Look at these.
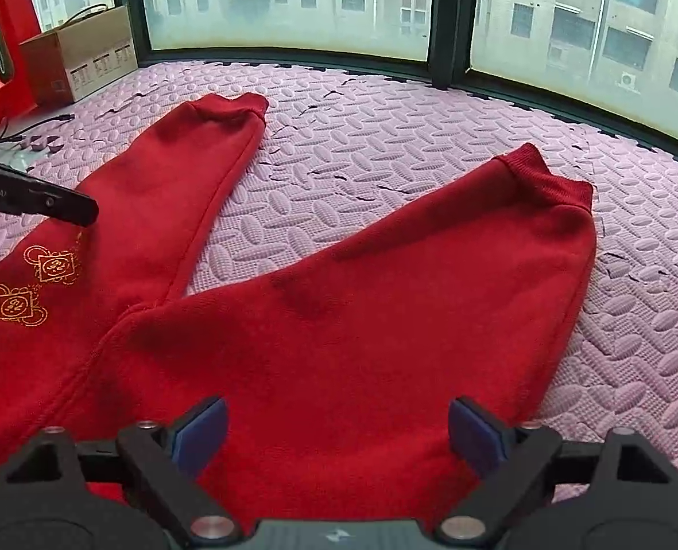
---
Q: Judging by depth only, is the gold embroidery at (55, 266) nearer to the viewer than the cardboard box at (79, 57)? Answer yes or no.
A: Yes
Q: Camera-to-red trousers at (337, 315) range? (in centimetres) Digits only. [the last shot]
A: 21.4
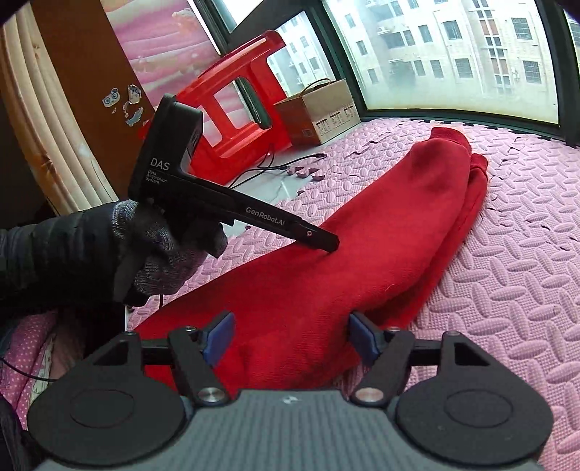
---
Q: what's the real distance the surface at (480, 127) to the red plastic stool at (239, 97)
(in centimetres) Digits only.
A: 109.0
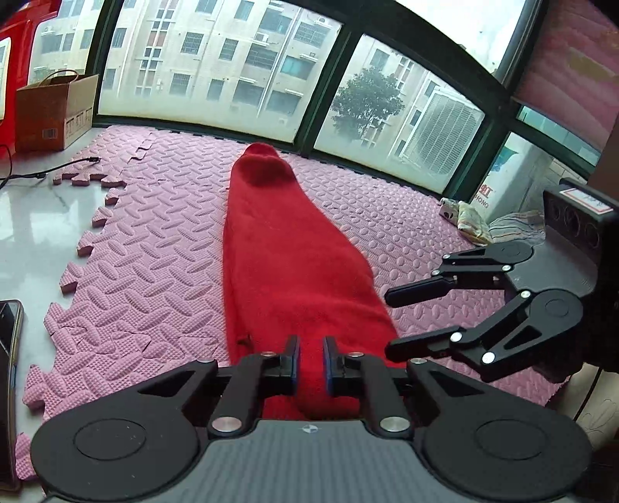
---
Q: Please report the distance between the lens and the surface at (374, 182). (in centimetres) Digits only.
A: 77.6
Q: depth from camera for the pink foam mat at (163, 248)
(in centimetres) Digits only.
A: 28.0
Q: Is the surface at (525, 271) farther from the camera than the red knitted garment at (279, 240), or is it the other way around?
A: red knitted garment at (279, 240)
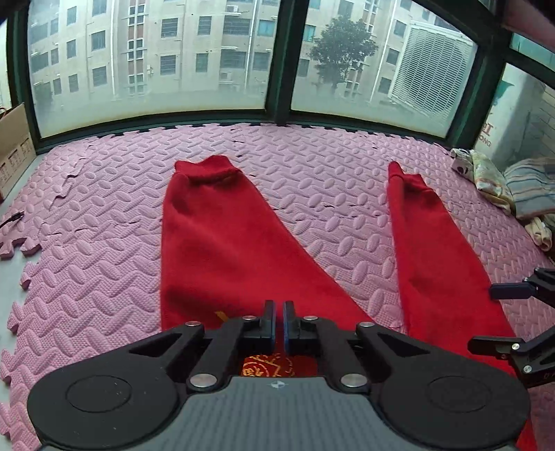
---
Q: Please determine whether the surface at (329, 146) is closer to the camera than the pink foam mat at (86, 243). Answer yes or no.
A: No
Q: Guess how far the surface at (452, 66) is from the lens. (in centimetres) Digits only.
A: 49.5
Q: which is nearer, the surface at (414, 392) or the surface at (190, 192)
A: surface at (414, 392)
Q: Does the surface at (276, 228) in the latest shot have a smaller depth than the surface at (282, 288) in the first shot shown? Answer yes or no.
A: No
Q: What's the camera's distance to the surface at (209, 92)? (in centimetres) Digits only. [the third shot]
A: 58.5
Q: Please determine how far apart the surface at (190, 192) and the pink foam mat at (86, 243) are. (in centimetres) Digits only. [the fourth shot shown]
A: 13.4
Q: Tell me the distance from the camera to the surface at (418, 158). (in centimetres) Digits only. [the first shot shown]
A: 36.1
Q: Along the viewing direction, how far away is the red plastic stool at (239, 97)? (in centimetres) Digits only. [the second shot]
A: 113.7
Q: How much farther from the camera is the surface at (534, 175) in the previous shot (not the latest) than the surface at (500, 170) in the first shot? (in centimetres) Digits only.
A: 68.0
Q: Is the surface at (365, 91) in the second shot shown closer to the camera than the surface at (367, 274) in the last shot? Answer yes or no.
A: No
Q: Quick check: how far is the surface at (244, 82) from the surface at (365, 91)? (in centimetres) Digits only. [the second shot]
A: 68.8
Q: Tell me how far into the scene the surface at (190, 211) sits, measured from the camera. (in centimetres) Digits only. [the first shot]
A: 28.4
